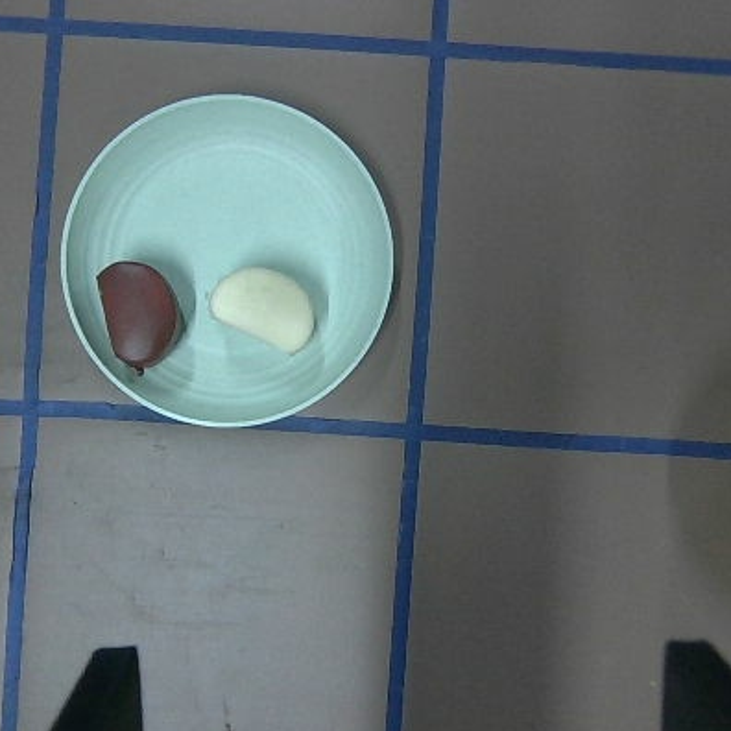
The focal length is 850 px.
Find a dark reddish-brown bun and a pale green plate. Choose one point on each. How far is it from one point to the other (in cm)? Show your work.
Dark reddish-brown bun: pixel (143, 316), depth ≈ 50.3 cm
Pale green plate: pixel (233, 152), depth ≈ 53.8 cm
Offset across the image ≈ 11.6 cm
Depth offset = 53.8 - 50.3 = 3.5 cm
Total distance = sqrt(offset across the image^2 + depth offset^2) = sqrt(11.6^2 + 3.5^2) = 12.1 cm
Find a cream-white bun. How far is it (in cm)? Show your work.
Position in the image: (264, 309)
Edges: (219, 282), (314, 328)
Size in the image = sqrt((314 - 219)^2 + (328 - 282)^2) = 106 px
True size ≈ 6.2 cm
Depth = focal length * true size / size in the image = 850 * 6.2 / 106 = 49.7 cm
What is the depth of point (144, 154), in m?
0.531
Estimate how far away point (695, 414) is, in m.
0.534
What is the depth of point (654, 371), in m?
0.535
